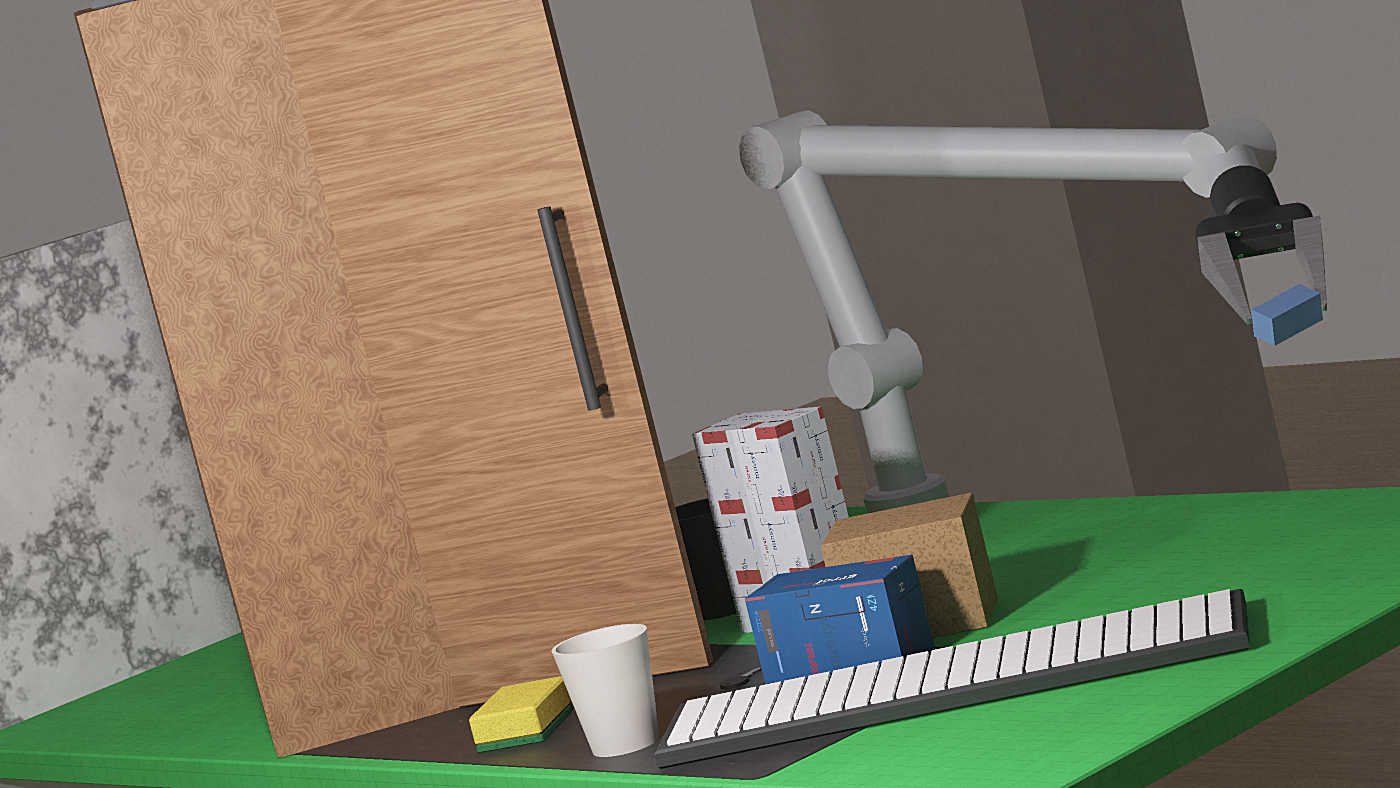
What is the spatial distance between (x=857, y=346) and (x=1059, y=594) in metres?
0.446

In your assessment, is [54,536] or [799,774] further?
[54,536]

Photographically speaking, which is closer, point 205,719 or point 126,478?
point 205,719

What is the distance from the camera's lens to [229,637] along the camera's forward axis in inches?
138.12

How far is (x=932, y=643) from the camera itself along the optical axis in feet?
9.046

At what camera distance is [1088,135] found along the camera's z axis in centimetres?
313.1

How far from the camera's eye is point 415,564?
2.940m

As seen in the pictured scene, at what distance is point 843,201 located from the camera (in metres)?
5.817

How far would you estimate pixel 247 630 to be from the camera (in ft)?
9.595

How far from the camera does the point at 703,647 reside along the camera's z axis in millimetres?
2874

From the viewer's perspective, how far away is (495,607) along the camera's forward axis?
114.95 inches

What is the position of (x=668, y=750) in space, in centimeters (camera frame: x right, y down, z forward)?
(-2.3, 25.8, 259.9)

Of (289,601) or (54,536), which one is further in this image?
(54,536)

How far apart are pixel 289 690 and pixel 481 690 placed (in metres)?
0.157

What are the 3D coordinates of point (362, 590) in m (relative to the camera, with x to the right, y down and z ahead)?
(-0.276, 0.161, 2.934)

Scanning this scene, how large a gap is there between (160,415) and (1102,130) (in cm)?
96.8

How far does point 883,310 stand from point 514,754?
3127 millimetres
